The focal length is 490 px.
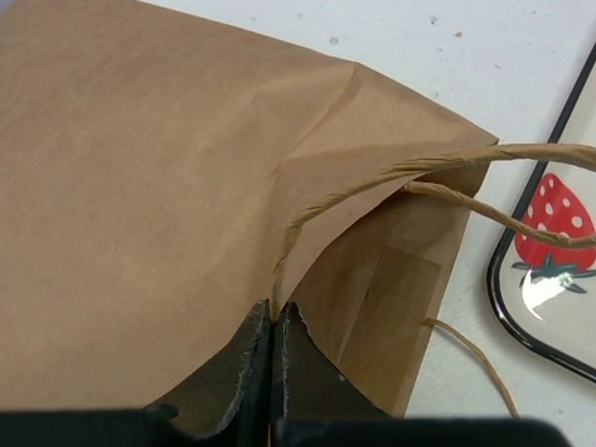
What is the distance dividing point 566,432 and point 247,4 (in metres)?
0.440

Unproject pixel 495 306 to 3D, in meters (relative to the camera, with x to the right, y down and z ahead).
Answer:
(0.123, 0.052, 0.301)

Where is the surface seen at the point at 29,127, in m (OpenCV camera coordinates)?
(-0.142, -0.051, 0.262)

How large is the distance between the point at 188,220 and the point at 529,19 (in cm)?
36.7

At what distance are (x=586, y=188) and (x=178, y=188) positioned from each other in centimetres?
28.1

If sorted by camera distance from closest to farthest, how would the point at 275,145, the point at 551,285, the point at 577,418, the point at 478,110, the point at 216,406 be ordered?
the point at 216,406
the point at 275,145
the point at 577,418
the point at 551,285
the point at 478,110

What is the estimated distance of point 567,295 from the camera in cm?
30.8

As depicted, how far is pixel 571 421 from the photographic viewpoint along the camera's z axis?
0.278 metres

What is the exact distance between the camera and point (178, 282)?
0.221m

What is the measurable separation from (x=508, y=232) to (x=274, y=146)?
0.584ft

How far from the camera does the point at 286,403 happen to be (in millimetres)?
76

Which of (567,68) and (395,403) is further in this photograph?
(567,68)

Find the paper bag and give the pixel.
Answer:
(90,173)

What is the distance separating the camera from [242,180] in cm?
23.6

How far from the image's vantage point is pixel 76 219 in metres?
0.236

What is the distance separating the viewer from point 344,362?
307mm

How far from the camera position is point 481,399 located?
0.289m

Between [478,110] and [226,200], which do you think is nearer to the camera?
[226,200]
